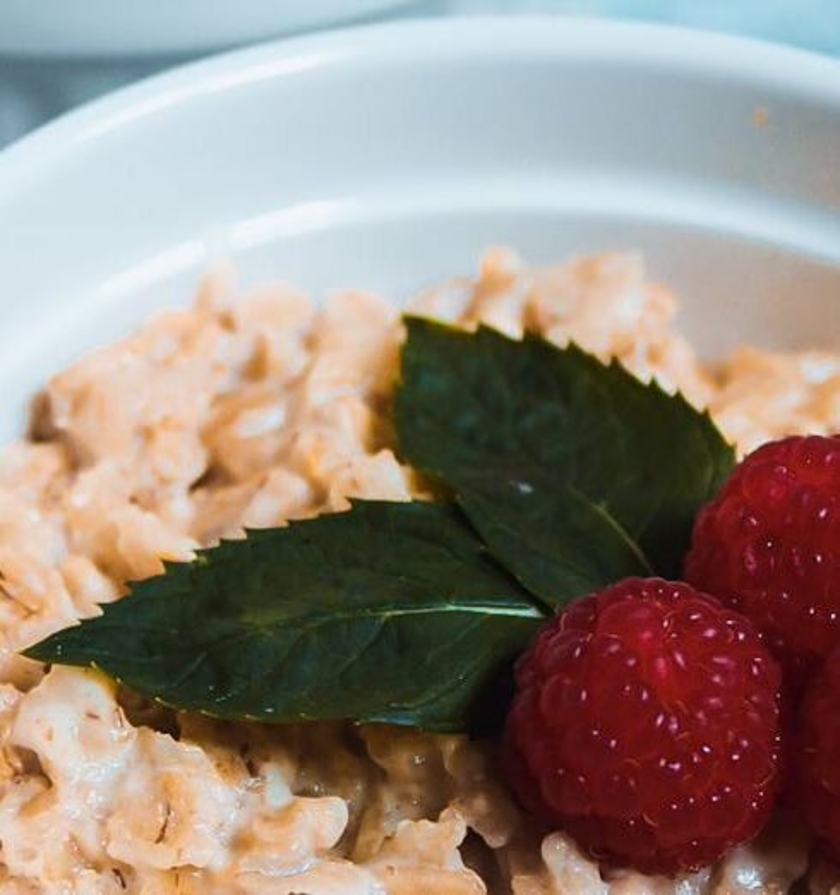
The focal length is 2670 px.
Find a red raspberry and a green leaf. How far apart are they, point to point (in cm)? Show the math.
Red raspberry: at (645, 726), depth ≈ 18.0 cm
Green leaf: at (319, 621), depth ≈ 19.4 cm
Difference in the image plane ≈ 2.3 cm
Depth difference = 19.4 − 18.0 = 1.4 cm
Straight-line distance = √(difference in the image plane² + depth difference²) = √(2.3² + 1.4²) = 2.7 cm
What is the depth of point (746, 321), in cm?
23.6
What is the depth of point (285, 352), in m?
0.225
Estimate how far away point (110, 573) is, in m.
0.210
